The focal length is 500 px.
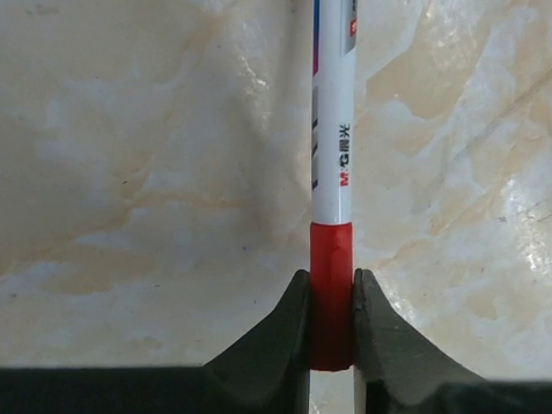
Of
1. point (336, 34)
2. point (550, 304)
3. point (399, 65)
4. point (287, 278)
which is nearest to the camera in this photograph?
point (336, 34)

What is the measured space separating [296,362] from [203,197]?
0.239 ft

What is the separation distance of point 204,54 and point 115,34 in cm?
2.1

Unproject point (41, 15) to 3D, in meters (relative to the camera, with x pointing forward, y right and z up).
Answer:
(0.120, -0.052, 0.043)

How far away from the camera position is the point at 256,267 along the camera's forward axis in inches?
6.29

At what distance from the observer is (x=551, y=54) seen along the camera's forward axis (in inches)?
5.96

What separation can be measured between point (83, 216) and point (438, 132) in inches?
4.20

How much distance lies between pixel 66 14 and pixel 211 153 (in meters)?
0.05

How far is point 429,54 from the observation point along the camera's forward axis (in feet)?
0.47

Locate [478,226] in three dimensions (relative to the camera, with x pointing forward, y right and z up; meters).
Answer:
(0.174, 0.073, -0.007)

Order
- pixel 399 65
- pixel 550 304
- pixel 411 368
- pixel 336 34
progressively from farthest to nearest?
pixel 550 304 > pixel 399 65 > pixel 336 34 > pixel 411 368

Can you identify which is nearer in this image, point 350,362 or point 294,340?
point 294,340

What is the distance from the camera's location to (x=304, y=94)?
140 millimetres

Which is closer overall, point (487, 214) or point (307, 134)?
point (307, 134)

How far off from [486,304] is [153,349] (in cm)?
12.6

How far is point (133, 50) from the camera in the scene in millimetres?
127

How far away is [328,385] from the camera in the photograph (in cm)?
18.9

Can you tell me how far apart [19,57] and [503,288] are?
0.18m

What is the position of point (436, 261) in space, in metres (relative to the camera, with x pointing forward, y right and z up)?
(0.176, 0.059, -0.020)

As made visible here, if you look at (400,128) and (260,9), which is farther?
(400,128)

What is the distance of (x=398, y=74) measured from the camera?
0.14m

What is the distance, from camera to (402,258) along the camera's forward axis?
172mm

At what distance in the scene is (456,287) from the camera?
0.18m
